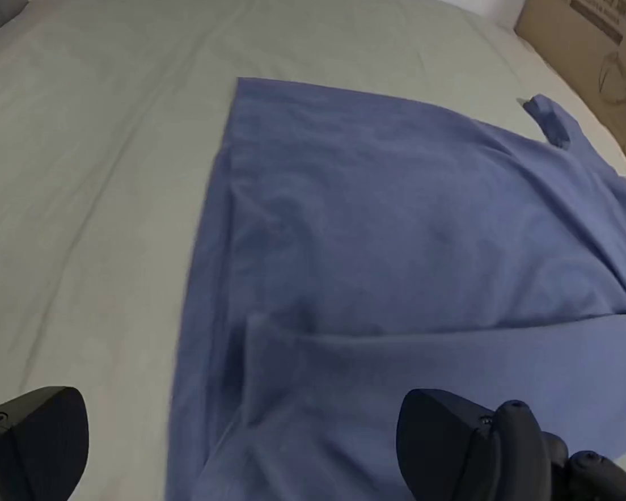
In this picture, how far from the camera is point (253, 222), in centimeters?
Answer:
19.9
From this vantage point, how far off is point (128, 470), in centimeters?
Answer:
11.6
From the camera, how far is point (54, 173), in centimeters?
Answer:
19.2
